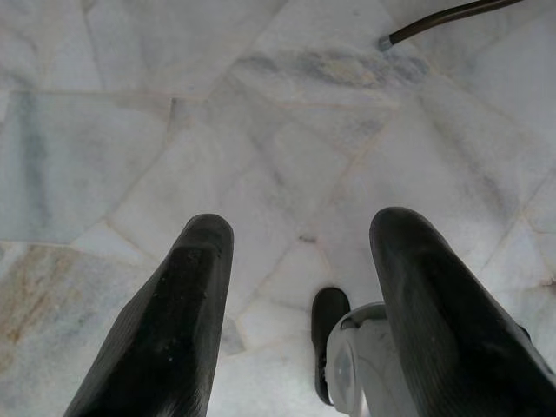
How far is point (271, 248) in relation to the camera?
0.656 m

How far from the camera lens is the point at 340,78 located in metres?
0.709

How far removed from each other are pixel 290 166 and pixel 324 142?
80 mm

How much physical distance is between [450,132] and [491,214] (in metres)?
0.173

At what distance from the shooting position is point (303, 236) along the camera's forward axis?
25.88 inches

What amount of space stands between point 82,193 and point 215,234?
2.316ft

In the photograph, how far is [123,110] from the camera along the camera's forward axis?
71.0 centimetres

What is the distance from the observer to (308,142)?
0.689 metres

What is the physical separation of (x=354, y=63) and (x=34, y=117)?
65.4 centimetres

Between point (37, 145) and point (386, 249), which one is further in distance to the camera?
point (37, 145)

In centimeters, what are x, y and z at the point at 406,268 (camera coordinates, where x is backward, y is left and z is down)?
(-8.0, -2.8, 1.3)

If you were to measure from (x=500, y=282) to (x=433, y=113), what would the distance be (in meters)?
0.341

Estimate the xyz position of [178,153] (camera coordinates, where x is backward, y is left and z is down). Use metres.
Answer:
(-0.692, 0.199, -0.108)

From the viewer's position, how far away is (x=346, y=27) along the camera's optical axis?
28.69 inches

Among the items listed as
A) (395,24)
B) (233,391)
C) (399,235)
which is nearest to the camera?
(399,235)

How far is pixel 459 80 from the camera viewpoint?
0.706 metres

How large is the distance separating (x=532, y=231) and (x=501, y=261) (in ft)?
0.270

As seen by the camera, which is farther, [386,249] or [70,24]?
[70,24]

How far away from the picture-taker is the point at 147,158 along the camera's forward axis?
69.2 cm

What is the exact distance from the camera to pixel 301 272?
64.7 centimetres

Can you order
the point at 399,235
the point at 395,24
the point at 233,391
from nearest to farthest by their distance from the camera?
the point at 399,235 < the point at 233,391 < the point at 395,24

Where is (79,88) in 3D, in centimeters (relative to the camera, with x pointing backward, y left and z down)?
(-72.2, 41.1, -24.6)

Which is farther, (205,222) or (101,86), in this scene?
(101,86)
